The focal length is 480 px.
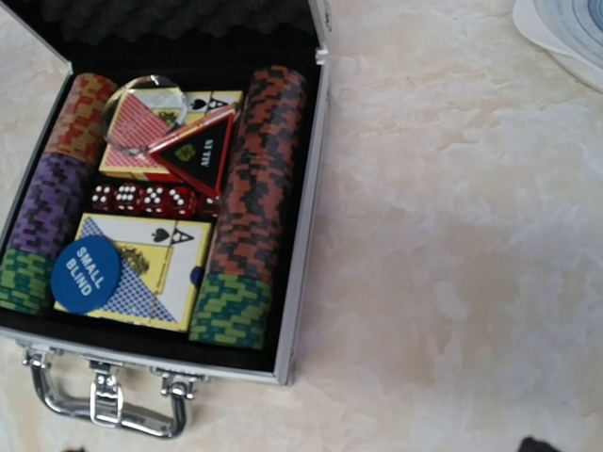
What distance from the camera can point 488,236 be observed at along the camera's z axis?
27.4 centimetres

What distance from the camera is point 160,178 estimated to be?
30.6 centimetres

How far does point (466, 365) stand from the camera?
0.810 feet

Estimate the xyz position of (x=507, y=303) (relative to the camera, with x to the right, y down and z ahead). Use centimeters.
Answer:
(11.9, 4.4, 25.6)

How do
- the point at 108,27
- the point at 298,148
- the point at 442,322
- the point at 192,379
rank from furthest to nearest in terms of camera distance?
the point at 108,27 → the point at 298,148 → the point at 442,322 → the point at 192,379

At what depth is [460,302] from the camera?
0.857 feet

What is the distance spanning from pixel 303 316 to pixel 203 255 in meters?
0.067

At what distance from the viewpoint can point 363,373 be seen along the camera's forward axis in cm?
25.5

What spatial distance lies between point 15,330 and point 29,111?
21.4 centimetres

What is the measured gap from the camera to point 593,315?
0.803ft

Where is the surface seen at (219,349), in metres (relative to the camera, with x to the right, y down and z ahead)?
(-0.039, 0.062, 0.236)

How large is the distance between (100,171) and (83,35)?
0.107 meters

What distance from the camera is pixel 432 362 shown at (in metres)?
0.251

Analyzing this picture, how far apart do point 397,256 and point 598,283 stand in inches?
4.77

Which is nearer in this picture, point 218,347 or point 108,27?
point 218,347

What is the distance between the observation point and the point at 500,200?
0.282 meters

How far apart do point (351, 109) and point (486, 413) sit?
21.1 cm

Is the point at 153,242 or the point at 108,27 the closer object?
the point at 153,242

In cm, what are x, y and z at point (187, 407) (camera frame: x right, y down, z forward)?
(-5.8, 9.6, 24.1)

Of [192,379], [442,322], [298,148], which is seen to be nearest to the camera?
[192,379]

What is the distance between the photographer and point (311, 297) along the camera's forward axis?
0.277 metres

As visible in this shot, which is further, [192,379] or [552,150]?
[552,150]

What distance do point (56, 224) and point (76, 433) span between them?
0.130 metres
